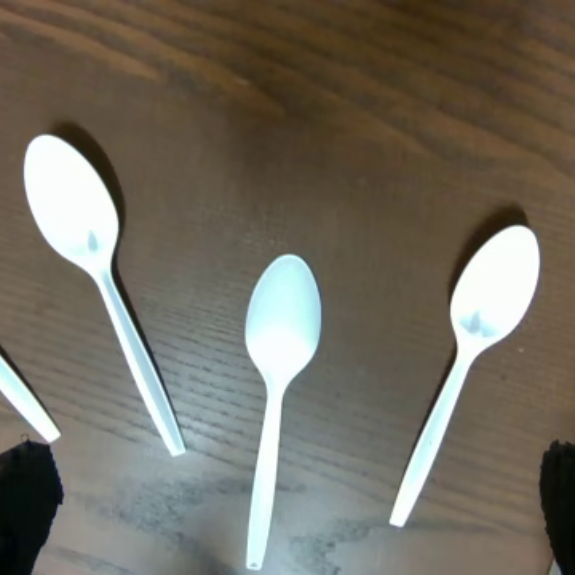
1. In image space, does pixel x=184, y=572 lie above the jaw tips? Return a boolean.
false
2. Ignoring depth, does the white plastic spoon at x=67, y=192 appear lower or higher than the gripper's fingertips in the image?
higher
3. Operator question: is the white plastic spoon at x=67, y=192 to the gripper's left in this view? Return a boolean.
true
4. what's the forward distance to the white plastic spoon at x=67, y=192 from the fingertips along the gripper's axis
about 16.5 cm
